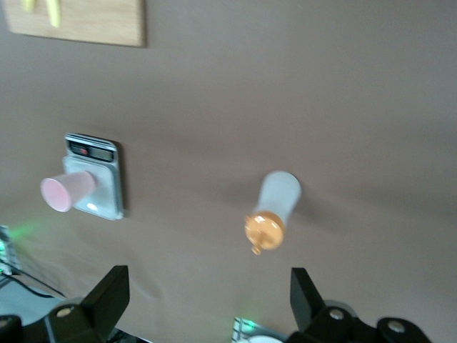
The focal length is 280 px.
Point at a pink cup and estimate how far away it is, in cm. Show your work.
Location: (62, 191)
Endpoints: (65, 174), (72, 204)
Size in the image = √((72 − 65)² + (204 − 174)²) = 31 px
Actual size ≈ 6.7 cm
Distance from the camera = focal length × actual size ÷ size in the image = 280 × 6.7 ÷ 31 = 60.5 cm
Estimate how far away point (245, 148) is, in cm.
52.4
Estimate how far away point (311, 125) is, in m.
0.466
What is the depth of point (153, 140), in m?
0.592
